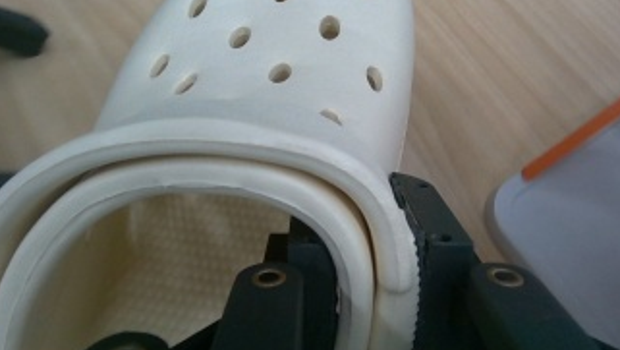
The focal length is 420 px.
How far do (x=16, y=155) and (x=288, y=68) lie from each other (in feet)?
0.691

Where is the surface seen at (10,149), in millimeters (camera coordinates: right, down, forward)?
(-166, -14, 237)

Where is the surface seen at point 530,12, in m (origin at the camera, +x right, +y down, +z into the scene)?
(0.147, -0.108, 0.277)

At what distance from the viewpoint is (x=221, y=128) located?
73mm

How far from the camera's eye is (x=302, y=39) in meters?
0.103

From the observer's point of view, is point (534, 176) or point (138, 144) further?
point (534, 176)

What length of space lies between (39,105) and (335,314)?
241mm

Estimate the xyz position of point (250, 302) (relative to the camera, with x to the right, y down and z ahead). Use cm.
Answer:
(-0.9, 2.0, 6.6)

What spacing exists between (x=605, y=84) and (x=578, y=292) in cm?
13.7

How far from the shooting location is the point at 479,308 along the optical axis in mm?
67

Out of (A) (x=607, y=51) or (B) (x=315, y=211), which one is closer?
(B) (x=315, y=211)

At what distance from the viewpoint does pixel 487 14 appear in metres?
0.275

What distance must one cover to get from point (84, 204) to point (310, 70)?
2.10 inches

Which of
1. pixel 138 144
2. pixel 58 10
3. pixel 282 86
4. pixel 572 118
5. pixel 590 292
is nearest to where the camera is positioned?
pixel 138 144

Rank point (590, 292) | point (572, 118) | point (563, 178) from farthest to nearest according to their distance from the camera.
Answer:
point (572, 118), point (563, 178), point (590, 292)

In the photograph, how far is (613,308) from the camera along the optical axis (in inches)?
8.06

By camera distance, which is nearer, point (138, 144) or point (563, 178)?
point (138, 144)

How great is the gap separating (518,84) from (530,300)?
227mm

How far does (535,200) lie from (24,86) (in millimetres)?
299

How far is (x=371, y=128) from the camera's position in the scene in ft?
0.308

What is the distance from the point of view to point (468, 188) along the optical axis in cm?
23.1

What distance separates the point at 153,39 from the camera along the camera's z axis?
4.66 inches

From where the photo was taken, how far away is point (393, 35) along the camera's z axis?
0.116 meters
